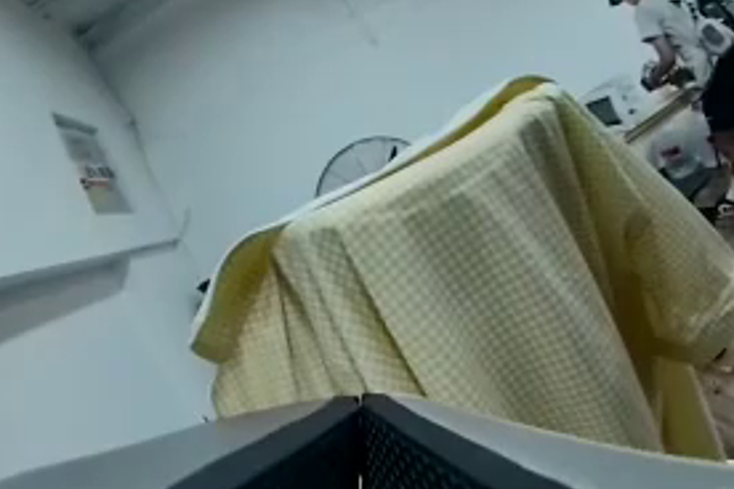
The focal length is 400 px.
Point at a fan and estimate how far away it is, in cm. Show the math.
Position in the image: (368, 152)
Edges: (316, 181), (402, 138)
Span in the image = sqrt((402 - 316)^2 + (181 - 138)^2) = 96 px
Real span: about 60.4 cm
Distance = focal length * real span / span in the image = 400 * 60.4 / 96 = 251.7 cm
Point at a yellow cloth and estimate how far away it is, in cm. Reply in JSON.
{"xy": [490, 267], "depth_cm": 24.2}
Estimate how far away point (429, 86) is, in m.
2.922
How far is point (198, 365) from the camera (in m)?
2.073
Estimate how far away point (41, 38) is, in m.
1.868
